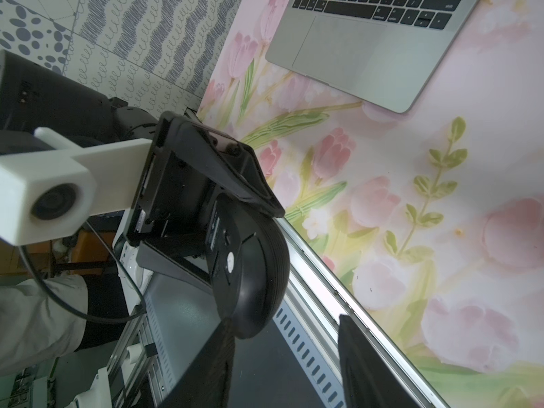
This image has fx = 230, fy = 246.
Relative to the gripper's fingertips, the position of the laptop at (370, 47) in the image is higher.
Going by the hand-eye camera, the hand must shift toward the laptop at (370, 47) up.
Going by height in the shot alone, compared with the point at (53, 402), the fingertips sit higher.
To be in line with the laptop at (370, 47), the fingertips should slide 0.116 m to the right.
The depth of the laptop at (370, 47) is 0.315 m.
